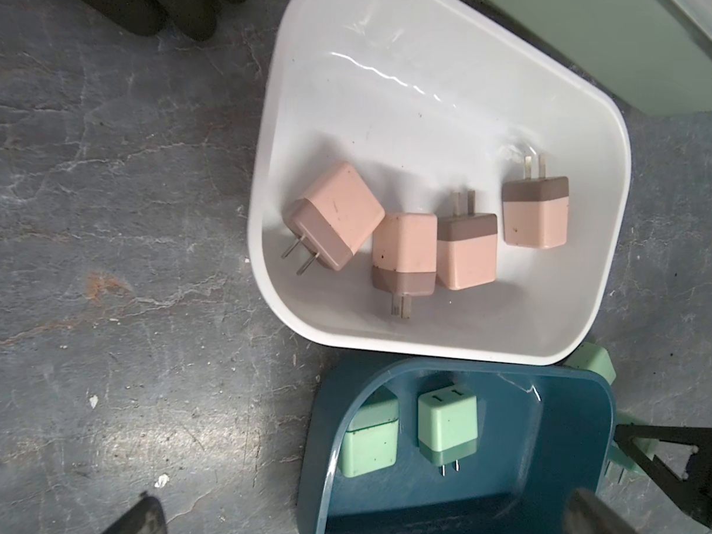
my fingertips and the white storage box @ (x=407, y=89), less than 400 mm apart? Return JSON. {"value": true}
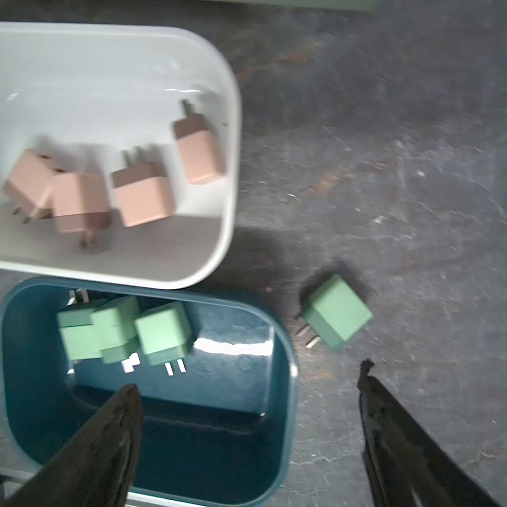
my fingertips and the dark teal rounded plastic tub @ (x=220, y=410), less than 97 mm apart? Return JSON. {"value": false}
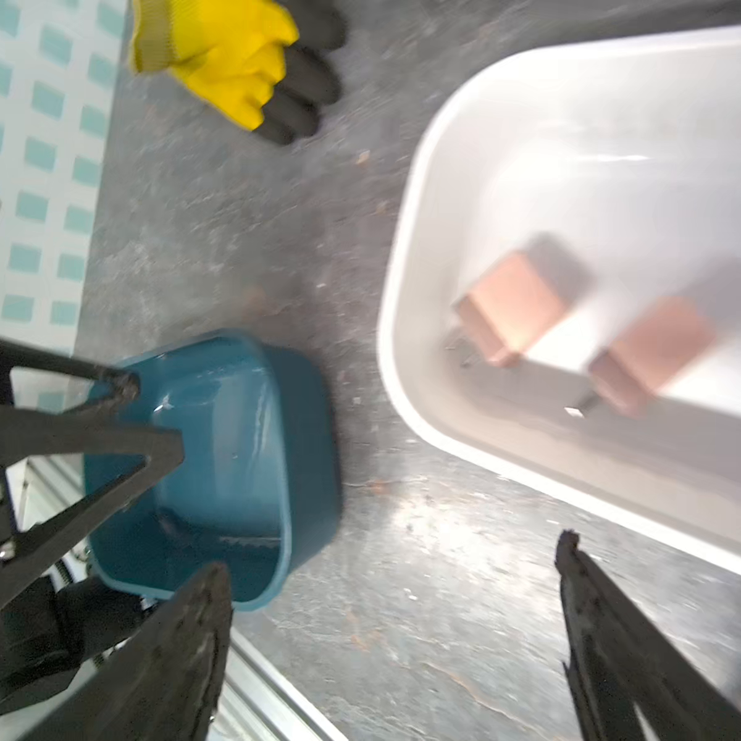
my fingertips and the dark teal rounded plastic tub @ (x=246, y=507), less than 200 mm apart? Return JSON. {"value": false}
